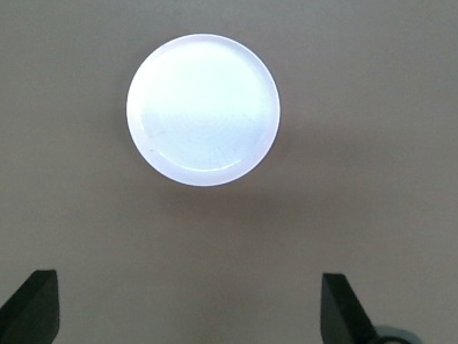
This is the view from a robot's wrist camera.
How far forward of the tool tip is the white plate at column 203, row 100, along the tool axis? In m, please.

0.391 m

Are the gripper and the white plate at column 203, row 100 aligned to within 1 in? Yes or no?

no

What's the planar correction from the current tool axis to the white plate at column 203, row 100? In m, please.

left by 0.010 m / up by 0.039 m

